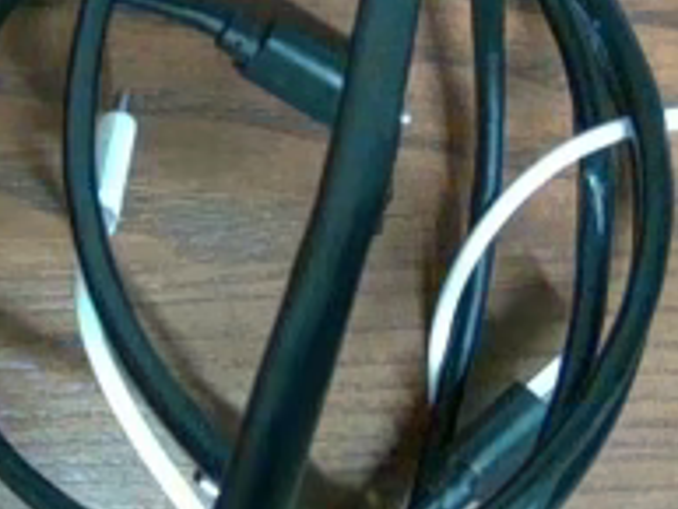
The point at 156,156 is how far from the camera?
Roughly 18.7 cm.
Measure how far the point at 156,156 and the point at 310,107 are from each other.
Roughly 2.7 cm.
What depth does the camera see the point at 310,107 at?
Roughly 19.4 cm.
Can you estimate how far the point at 605,363 is from the point at 170,107?
Roughly 8.1 cm.
How far do you reckon the point at 237,36 is from the point at 556,394?
Roughly 7.9 cm.
the depth at the point at 556,394?
Roughly 19.9 cm.
What's the depth to the point at 170,107?
Roughly 18.8 cm.
Is the point at 237,36 out past 40 cm from the camera?
No.
